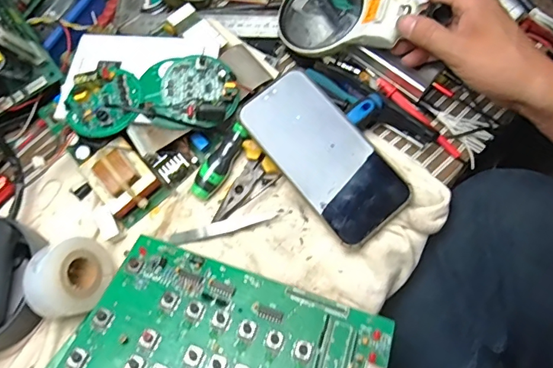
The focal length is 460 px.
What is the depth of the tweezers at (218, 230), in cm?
41.4
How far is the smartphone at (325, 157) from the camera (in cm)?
41.4
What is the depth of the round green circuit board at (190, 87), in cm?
43.2
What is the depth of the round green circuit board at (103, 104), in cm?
42.4
